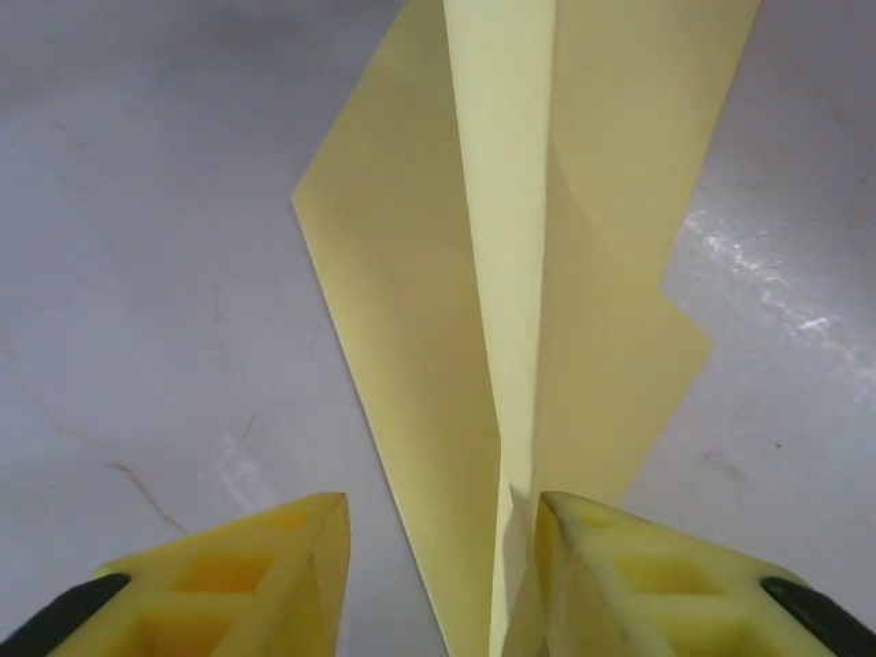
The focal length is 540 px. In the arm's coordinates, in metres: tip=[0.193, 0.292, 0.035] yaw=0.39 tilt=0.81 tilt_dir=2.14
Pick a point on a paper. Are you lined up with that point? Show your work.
Paper: pixel (460, 263)
Going straight down, the gripper lands at: (463, 518)
Offset right in the picture ≈ -0.001 m
Offset up in the picture ≈ 0.061 m
Picture right, in the arm's axes = (cos(yaw), sin(yaw)) = (cos(0.39), sin(0.39)) = (0.925, 0.380)
Picture up, in the arm's axes = (-sin(yaw), cos(yaw)) = (-0.380, 0.925)
Move = offset right * picture right + offset up * picture up = -0.001 * (0.925, 0.380) + 0.061 * (-0.380, 0.925) = (-0.024, 0.056) m
Target = tip + move = (0.193, 0.292) + (-0.024, 0.056) = (0.169, 0.348) m
Length of the move = sqrt((-0.024)^2 + 0.056^2) = 0.061 m
Lined up (within 0.02 m)? 0.061 >= 0.02, so no
